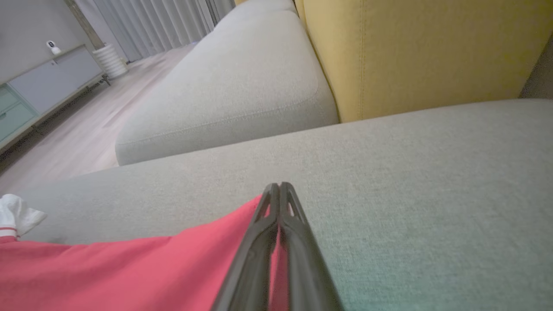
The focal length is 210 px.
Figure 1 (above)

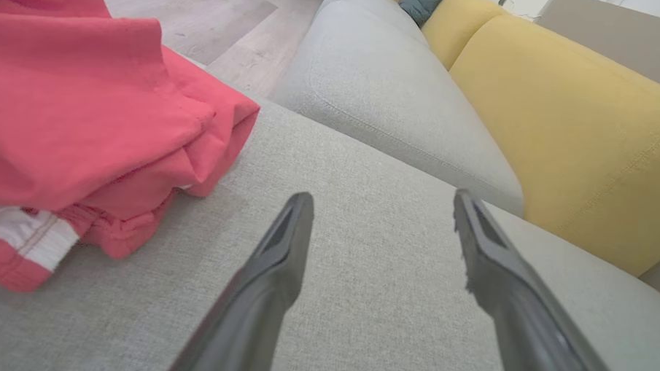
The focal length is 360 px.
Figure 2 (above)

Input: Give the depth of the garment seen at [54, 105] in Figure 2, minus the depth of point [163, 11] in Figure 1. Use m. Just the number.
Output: -2.75
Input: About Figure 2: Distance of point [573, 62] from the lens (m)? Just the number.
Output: 0.85
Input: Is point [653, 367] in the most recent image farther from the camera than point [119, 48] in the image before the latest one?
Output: No.
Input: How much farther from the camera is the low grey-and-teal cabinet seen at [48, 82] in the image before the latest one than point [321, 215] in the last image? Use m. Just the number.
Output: 1.54
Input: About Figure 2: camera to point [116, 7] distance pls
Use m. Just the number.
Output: 1.25
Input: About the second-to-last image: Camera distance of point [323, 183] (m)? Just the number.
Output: 0.21
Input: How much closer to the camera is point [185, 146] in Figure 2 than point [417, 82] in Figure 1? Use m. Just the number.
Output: 0.12
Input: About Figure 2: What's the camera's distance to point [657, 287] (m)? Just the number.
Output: 0.71
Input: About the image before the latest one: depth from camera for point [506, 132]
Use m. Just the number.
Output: 0.21
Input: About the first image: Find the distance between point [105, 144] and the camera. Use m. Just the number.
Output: 1.35
